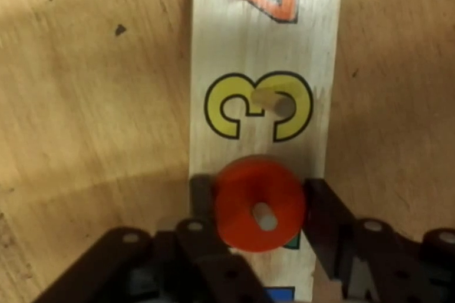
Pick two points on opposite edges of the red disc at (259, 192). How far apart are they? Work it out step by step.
Real size ≈ 3.7 cm
Edge pixels: (259, 155), (259, 252)
Apparent size = 252 − 155 = 97 px
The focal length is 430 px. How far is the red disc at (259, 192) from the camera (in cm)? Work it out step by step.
Depth = focal length × real size ÷ apparent size = 430 × 3.7 ÷ 97 = 16.4 cm
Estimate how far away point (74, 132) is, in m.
0.17
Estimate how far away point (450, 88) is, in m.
0.18
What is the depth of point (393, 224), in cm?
19.0
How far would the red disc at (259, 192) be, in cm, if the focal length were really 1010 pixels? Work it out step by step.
Depth = focal length × real size ÷ apparent size = 1010 × 3.7 ÷ 97 = 38.5 cm
